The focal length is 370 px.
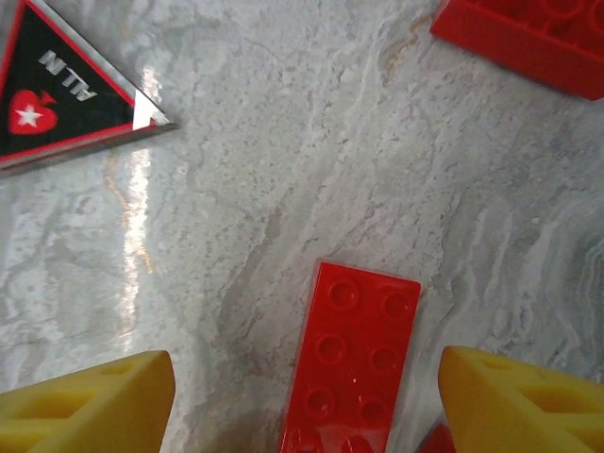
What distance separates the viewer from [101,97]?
0.119 meters

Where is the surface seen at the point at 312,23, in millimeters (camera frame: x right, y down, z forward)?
(3, -72, 129)

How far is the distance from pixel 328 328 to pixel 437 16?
4.27 inches

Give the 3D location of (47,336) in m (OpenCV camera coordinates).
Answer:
(-0.087, 0.037, 0.125)

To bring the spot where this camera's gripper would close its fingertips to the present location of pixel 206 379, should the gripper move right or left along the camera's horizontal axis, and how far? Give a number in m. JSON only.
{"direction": "left", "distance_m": 0.035}

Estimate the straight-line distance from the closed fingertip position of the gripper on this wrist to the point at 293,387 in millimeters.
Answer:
21

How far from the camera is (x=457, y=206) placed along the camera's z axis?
0.131 metres

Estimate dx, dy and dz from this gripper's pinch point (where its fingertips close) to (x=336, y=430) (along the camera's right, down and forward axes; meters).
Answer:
(0.009, 0.026, 0.016)

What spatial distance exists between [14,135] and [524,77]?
0.176 m

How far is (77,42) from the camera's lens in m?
0.119

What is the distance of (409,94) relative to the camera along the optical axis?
0.131 meters

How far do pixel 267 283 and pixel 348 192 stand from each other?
42 mm

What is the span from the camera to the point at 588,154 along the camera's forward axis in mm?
134

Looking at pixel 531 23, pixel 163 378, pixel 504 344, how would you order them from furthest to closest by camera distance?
pixel 504 344 > pixel 531 23 > pixel 163 378

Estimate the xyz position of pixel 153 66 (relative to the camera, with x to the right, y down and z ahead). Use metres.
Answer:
(-0.052, -0.056, 0.127)

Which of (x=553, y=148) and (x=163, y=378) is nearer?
(x=163, y=378)

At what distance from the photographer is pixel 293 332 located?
129 millimetres

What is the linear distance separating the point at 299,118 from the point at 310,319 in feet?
0.225

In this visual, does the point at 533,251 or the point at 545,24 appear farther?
the point at 533,251

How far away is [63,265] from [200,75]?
81mm

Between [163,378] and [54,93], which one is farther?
[54,93]

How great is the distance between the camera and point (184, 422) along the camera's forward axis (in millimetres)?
127

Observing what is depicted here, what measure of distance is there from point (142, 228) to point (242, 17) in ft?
0.268

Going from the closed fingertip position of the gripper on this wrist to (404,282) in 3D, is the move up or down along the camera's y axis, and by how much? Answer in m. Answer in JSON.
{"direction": "up", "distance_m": 0.019}

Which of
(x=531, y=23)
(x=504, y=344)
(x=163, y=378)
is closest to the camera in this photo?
(x=163, y=378)

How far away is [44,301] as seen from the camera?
4.91 inches

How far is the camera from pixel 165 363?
9.0 centimetres
